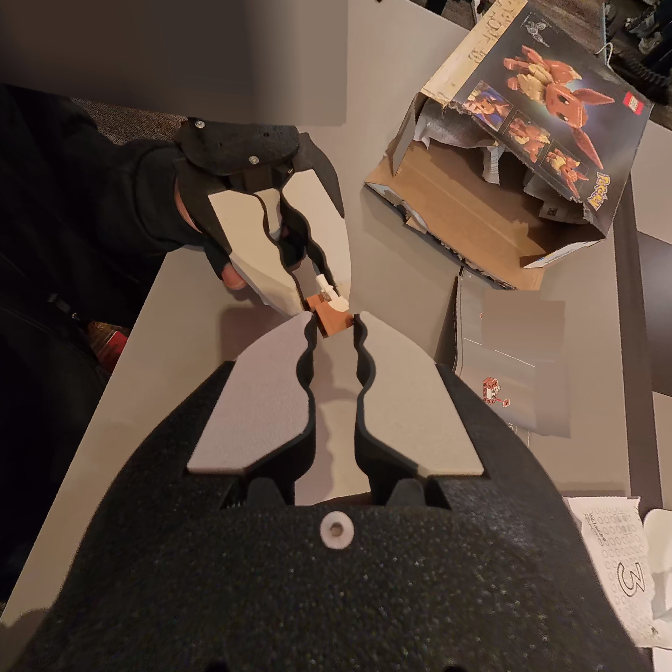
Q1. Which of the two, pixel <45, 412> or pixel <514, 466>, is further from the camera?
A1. pixel <45, 412>

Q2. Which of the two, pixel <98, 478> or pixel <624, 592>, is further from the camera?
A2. pixel <624, 592>

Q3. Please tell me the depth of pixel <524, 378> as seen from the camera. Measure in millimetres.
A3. 289

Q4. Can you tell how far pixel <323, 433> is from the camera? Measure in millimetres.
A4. 269

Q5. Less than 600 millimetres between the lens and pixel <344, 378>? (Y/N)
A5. Y.

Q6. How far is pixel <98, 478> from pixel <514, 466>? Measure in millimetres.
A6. 289

